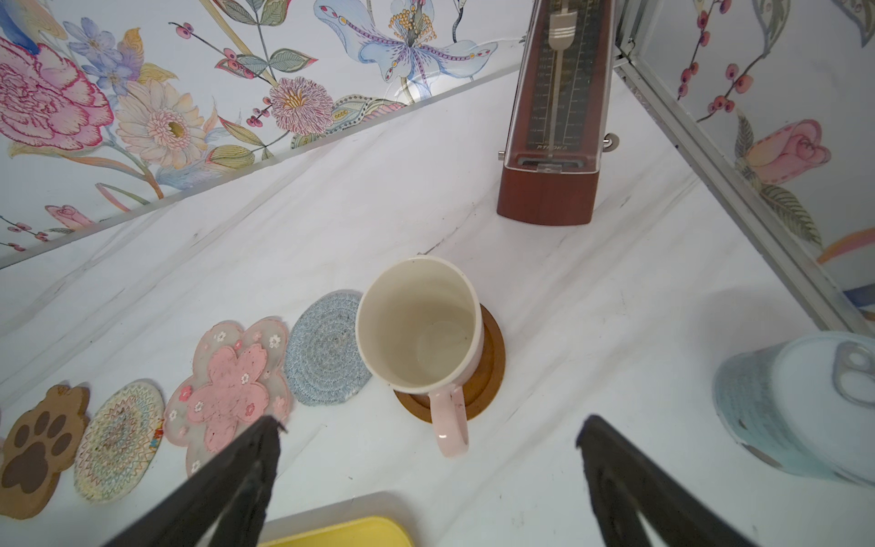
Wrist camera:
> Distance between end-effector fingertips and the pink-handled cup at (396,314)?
0.149 metres in a straight line.
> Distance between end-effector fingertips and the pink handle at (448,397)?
0.094 metres in a straight line.
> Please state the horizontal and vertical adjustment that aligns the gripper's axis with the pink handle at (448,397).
In the gripper's own frame, pointing the fingers straight at the pink handle at (448,397) calls for a shift of 0.015 metres to the right and 0.065 metres down.
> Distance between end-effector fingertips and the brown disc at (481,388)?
0.179 metres in a straight line.
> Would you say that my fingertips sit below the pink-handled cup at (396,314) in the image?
Yes.
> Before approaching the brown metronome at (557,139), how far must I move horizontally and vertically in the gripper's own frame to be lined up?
The gripper should go 0.111 metres to the right and 0.056 metres up.
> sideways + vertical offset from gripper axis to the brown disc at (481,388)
To center the brown disc at (481,388) on the tool axis, the gripper moves 0.049 metres to the right and 0.120 metres down.
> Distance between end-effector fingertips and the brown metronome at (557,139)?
0.237 metres in a straight line.
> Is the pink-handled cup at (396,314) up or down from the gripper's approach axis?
Move the gripper down.
